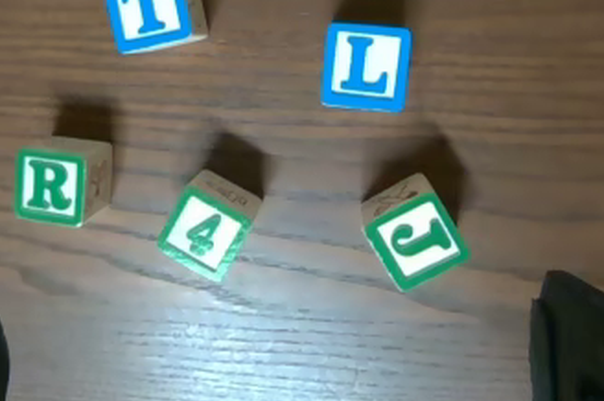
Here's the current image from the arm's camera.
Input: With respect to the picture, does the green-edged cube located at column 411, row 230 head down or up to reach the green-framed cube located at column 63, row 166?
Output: up
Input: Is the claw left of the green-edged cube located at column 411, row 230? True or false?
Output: true
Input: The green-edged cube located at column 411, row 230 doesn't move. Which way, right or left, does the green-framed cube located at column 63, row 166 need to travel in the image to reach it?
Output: right
